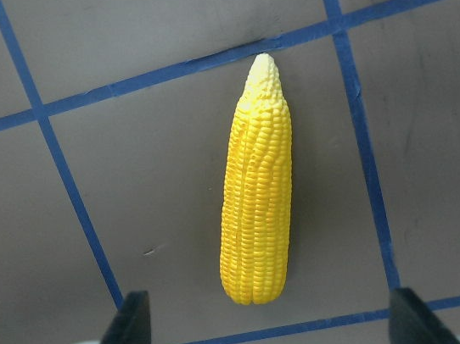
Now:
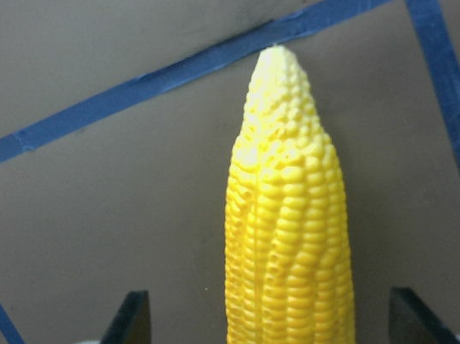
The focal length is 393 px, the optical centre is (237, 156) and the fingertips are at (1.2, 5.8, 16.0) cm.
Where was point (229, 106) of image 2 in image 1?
[235, 82]
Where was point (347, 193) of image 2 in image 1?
[292, 132]
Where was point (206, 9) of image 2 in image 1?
[229, 28]
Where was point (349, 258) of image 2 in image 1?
[290, 166]
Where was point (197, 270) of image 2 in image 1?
[206, 177]
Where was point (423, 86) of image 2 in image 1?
[339, 82]
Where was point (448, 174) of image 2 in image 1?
[348, 131]
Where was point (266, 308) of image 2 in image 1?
[247, 183]
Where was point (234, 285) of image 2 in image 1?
[231, 173]
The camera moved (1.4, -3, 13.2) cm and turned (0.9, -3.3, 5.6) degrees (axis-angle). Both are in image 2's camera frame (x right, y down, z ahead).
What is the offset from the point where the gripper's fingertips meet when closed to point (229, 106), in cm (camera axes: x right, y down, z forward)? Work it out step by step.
Match in image 1: (235, 82)
Lens distortion: small
Without the rotation = (235, 82) rotated by (-0.9, 3.3, -5.6) degrees = (251, 88)
Disparity in x = 251 − 229 = 22 px
Pixels from centre = 251 − 237 = 14 px
Depth = (focal length × move right − pixels from centre × move ahead) / disparity = (393 × 1.4 − 14 × 13.2) / 22 = (550.2 − 184.8) / 22 = 365.4 / 22 = 16.6 cm
Right of the camera = (x − centre x) × depth / focal length = (229 − 237) × 16.6 / 393 = -0.3 cm
Down from the camera = (y − centre y) × depth / focal length = (106 − 156) × 16.6 / 393 = -2.1 cm
From the fingertips = (right, down, depth) − fingertips = (-0.3, -2.1, 16.6) − (1.2, 5.8, 16.0) = (-1.5, -7.9, 0.6) cm
Would the fingertips close on that exact spot? no
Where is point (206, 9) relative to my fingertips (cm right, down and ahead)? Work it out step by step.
Match in image 1: (229, 28)
Lens distortion: small
Without the rotation = (229, 28) rotated by (-0.9, 3.3, -5.6) degrees = (239, 35)
Disparity in x = 239 − 206 = 33 px
Pixels from centre = 239 − 237 = 2 px
Depth = (focal length × move right − pixels from centre × move ahead) / disparity = (393 × 1.4 − 2 × 13.2) / 33 = (550.2 − 26.4) / 33 = 523.8 / 33 = 15.9 cm
Right of the camera = (x − centre x) × depth / focal length = (206 − 237) × 15.9 / 393 = -1.3 cm
Down from the camera = (y − centre y) × depth / focal length = (9 − 156) × 15.9 / 393 = -5.9 cm
From the fingertips = (right, down, depth) − fingertips = (-1.3, -5.9, 15.9) − (1.2, 5.8, 16.0) = (-2.5, -11.7, -0.1) cm
Would the fingertips close on that exact spot? no
